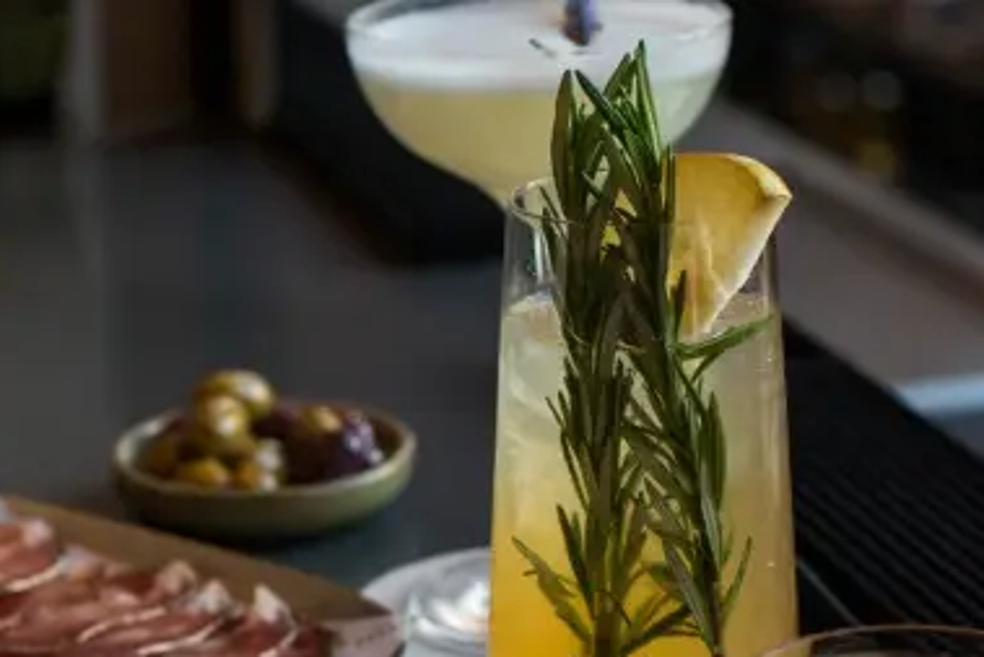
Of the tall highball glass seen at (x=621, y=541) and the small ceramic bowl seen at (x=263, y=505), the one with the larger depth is the small ceramic bowl.
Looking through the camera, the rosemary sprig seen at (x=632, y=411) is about 81 centimeters away.
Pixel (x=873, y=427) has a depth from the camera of 112 centimeters.
